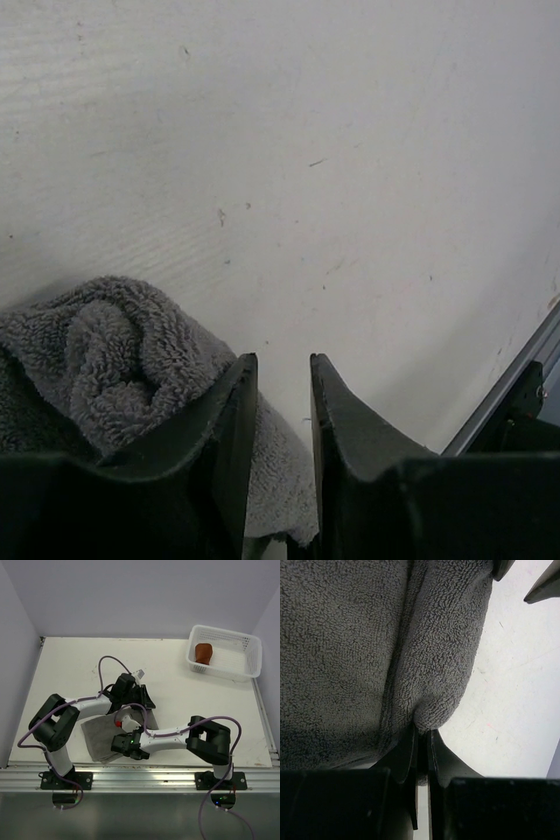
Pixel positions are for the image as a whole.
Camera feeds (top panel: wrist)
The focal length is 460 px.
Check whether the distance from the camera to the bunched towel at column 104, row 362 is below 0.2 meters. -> yes
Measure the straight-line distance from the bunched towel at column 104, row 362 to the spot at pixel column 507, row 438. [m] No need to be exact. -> about 0.42 meters
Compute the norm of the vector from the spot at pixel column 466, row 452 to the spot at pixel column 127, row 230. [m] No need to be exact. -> about 0.36 meters
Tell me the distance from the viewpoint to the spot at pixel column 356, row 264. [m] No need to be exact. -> about 0.27 meters
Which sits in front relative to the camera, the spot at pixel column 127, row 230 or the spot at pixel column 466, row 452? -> the spot at pixel column 127, row 230
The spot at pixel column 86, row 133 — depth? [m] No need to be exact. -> about 0.16 meters
